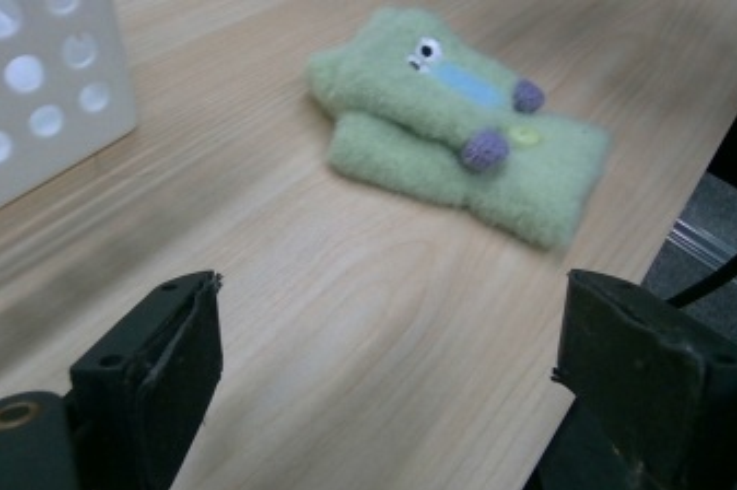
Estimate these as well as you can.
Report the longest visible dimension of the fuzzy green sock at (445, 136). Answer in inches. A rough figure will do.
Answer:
around 4 inches
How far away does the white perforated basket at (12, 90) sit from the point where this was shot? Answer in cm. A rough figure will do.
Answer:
around 12 centimeters
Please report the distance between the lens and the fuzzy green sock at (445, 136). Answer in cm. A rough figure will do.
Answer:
around 16 centimeters
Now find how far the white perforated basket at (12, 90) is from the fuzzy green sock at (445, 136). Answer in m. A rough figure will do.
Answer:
around 0.12 meters
